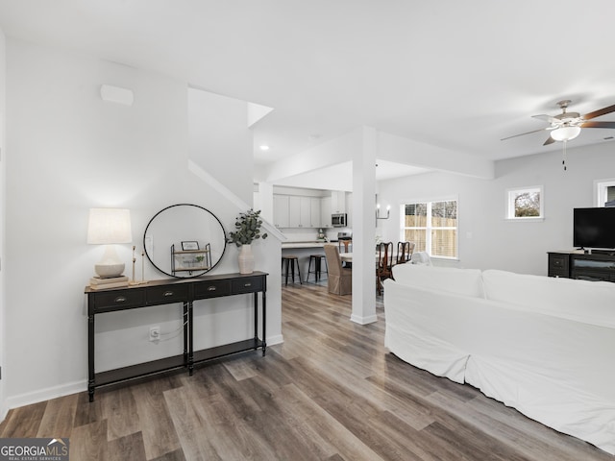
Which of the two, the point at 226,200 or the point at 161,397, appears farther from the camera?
the point at 226,200

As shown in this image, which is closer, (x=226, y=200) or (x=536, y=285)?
(x=536, y=285)

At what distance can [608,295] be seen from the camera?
1883 millimetres

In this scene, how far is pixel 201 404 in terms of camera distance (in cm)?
229

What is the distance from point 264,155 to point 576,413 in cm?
554

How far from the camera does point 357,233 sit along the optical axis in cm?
435

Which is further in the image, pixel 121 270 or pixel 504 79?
pixel 504 79

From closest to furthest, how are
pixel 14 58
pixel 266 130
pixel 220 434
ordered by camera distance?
pixel 220 434, pixel 14 58, pixel 266 130

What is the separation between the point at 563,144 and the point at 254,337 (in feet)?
19.4

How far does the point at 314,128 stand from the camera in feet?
14.9

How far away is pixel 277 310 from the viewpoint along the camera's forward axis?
356cm

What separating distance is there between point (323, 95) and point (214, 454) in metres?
3.30

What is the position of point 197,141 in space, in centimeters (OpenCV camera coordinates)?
(-145, -117, 416)

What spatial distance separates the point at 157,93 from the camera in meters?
2.93

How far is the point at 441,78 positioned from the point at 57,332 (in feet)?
13.2

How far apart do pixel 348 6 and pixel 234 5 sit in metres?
0.74

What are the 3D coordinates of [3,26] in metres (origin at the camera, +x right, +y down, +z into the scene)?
(-2.16, -1.45, 2.23)

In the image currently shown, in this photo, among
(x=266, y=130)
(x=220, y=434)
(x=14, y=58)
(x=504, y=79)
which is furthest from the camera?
(x=266, y=130)

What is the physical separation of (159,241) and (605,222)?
6442mm

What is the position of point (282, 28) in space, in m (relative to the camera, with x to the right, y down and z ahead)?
(-0.19, -1.48, 2.30)

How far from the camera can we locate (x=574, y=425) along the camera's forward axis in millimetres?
1894

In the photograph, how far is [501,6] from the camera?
6.72 feet

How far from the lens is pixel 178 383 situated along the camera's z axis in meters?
2.62
